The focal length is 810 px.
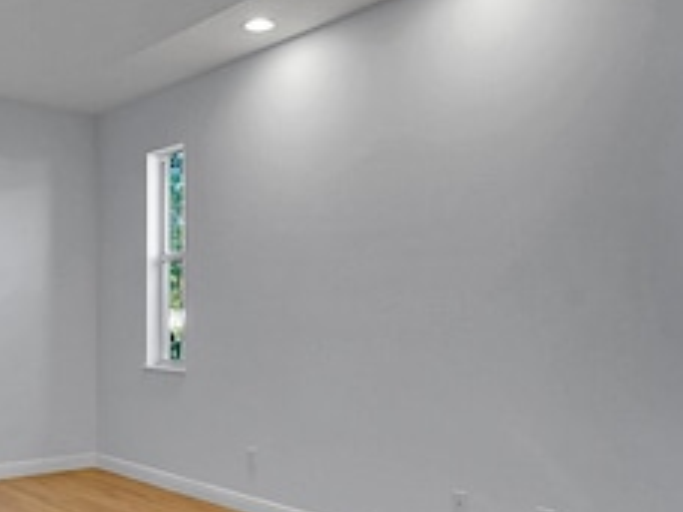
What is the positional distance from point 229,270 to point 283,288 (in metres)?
0.51

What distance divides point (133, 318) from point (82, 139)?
151 centimetres

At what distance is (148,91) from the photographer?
5696 millimetres

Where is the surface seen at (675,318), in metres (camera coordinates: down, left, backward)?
(0.25, -1.17, -3.32)

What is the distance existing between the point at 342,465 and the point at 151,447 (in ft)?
6.01

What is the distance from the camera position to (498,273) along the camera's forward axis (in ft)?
12.6

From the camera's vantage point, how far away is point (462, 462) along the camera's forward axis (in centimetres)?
387

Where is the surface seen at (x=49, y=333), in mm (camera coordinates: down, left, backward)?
(590, 2229, -5805)

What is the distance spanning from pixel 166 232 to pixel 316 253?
1.68m

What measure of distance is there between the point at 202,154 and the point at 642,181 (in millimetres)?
2805

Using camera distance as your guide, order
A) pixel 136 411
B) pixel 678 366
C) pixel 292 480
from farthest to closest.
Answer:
1. pixel 136 411
2. pixel 292 480
3. pixel 678 366

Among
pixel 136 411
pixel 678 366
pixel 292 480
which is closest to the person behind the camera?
pixel 678 366

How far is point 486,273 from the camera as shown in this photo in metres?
3.87

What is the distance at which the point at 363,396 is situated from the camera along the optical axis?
428 cm

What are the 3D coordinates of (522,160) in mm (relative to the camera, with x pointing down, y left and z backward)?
(-400, -724, -3784)

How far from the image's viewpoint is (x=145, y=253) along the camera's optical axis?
5.74 meters

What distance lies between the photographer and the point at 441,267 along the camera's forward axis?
13.2 ft

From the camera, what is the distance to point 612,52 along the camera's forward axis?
140 inches

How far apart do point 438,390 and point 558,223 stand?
938 millimetres

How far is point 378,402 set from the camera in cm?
421

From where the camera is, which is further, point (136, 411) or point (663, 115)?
point (136, 411)

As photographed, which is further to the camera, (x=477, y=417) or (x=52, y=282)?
(x=52, y=282)
